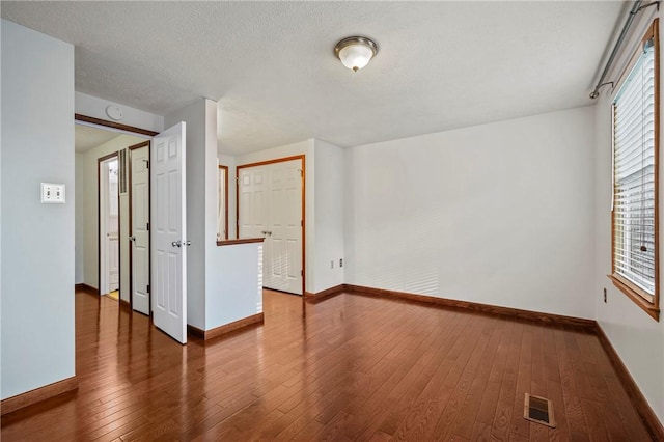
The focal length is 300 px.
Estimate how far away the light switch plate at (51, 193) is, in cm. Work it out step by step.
Opposite edges: (40, 193), (65, 193)
True size ≈ 16.0 cm
Size in the image = 65 - 40 = 25 px
Distance from the camera = focal length × true size / size in the image = 300 × 16.0 / 25 = 192.0 cm
